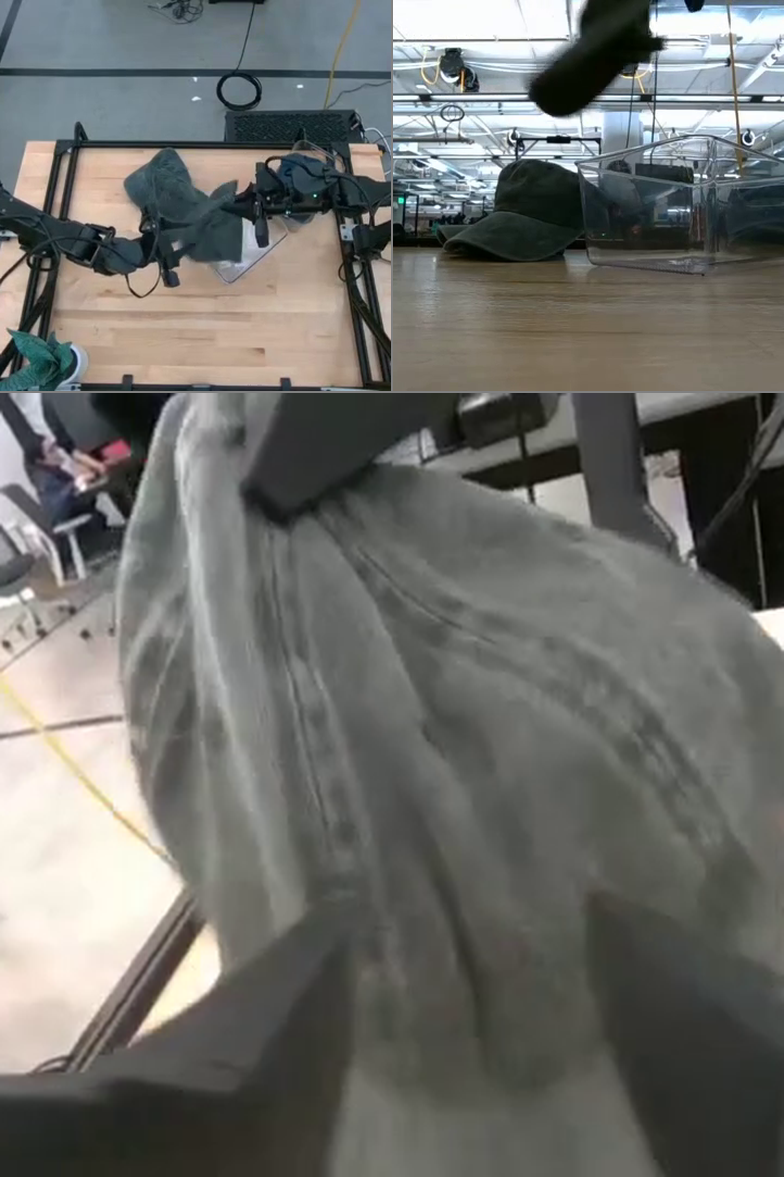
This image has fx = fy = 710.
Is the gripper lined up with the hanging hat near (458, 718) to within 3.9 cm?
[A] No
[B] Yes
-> [B] Yes
